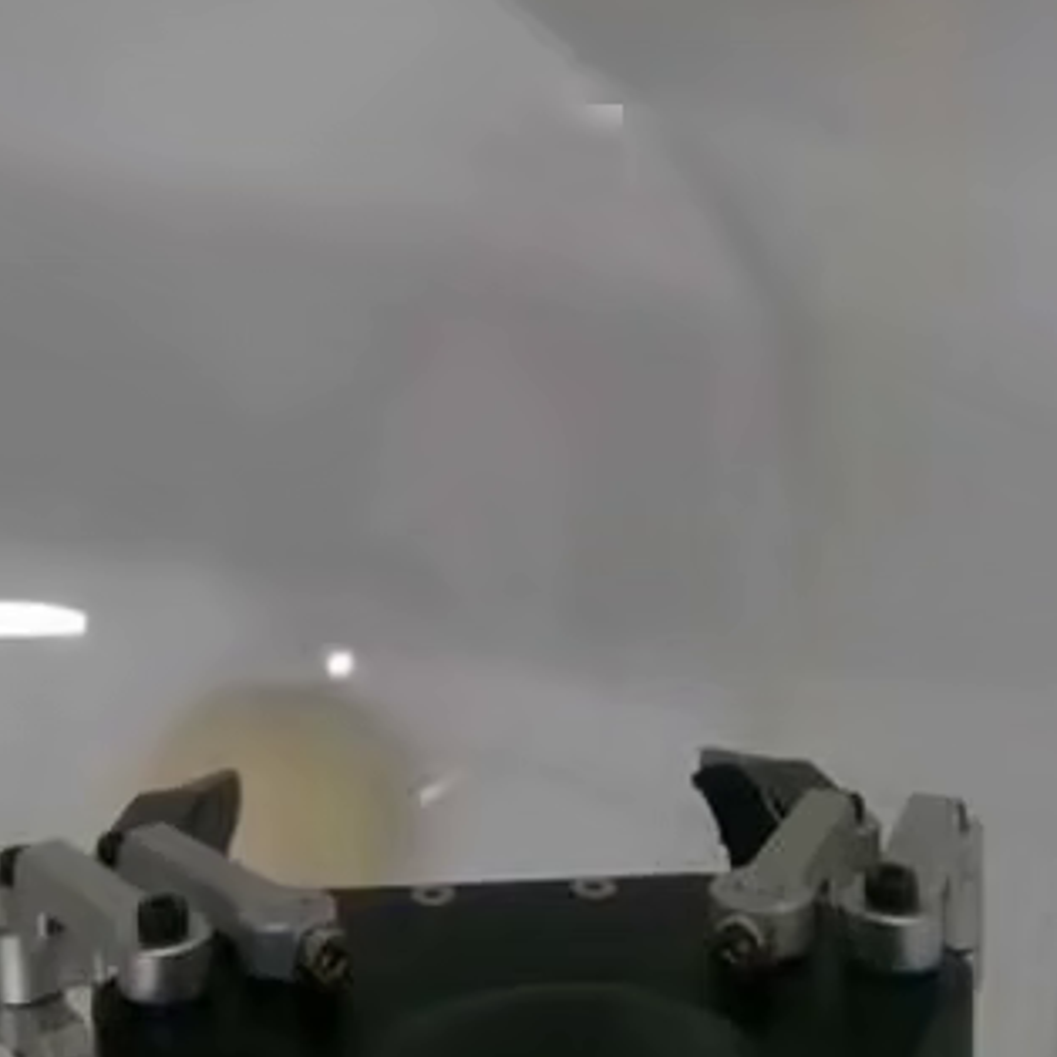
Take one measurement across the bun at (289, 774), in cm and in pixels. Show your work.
Real span ≈ 7.5 cm
Endpoints: (197, 705), (402, 858)
Span in the image = √((402 − 197)² + (858 − 705)²) = 256 px
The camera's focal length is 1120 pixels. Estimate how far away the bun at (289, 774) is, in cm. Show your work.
Distance = focal length × real span ÷ span in the image = 1120 × 7.5 ÷ 256 = 32.8 cm
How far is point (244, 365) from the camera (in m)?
0.315
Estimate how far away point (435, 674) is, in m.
0.327
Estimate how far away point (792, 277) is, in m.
0.349
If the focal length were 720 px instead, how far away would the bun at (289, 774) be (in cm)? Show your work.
Distance = focal length × real span ÷ span in the image = 720 × 7.5 ÷ 256 = 21.1 cm
